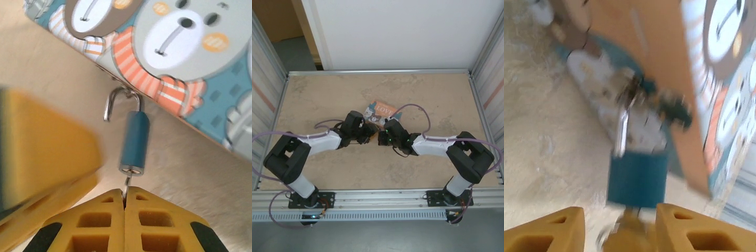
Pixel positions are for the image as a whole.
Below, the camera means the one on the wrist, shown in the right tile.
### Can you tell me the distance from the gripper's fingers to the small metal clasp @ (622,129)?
3.4 centimetres

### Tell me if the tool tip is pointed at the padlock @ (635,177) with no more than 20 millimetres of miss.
Yes

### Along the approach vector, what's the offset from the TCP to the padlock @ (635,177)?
1.4 centimetres

